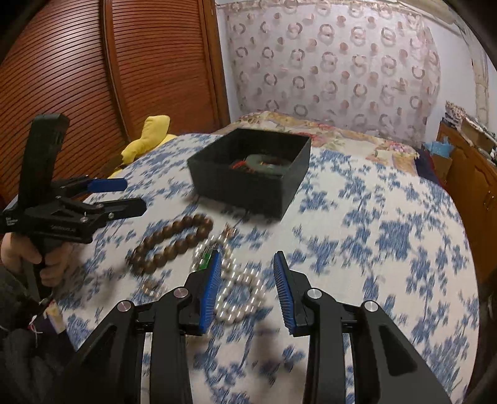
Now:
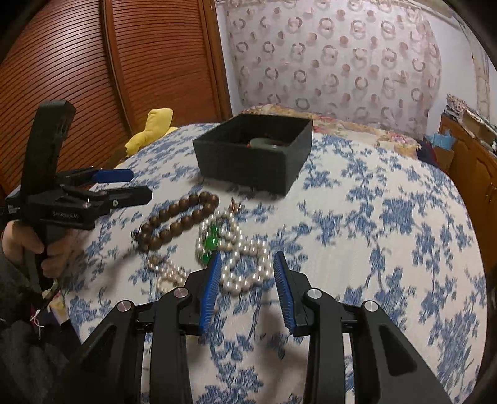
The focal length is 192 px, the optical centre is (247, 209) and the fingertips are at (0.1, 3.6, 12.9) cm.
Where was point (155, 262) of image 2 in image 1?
[150, 287]
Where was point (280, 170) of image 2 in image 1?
[275, 194]
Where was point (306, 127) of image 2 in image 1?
[303, 147]
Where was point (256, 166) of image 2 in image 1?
[251, 189]
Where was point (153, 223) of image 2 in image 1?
[147, 245]
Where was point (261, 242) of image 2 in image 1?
[254, 272]
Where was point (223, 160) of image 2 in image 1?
[217, 180]
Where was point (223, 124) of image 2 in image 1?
[219, 139]
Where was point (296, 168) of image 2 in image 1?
[292, 188]
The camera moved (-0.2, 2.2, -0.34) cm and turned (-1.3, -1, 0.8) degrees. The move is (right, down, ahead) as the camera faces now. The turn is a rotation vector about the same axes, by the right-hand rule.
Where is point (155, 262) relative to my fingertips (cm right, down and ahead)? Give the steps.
Match in image 1: (150, 287)
Lens distortion: too large to triangulate
Estimated depth ≈ 16.8 cm
Right of the camera ≈ -9.1 cm
Down from the camera ≈ 5.2 cm
Offset = (right, down, depth) − fingertips = (-9.1, 5.2, 16.8) − (0.1, 3.6, 12.9) = (-9.2, 1.6, 3.9) cm
Would closing now pinch that exact spot? no
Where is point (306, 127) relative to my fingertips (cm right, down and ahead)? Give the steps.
Match in image 1: (303, 147)
Lens distortion: too large to triangulate
Estimated depth ≈ 22.6 cm
Right of the camera ≈ 7.6 cm
Down from the camera ≈ -10.8 cm
Offset = (right, down, depth) − fingertips = (7.6, -10.8, 22.6) − (0.1, 3.6, 12.9) = (7.5, -14.4, 9.7) cm
Would closing now pinch that exact spot? no
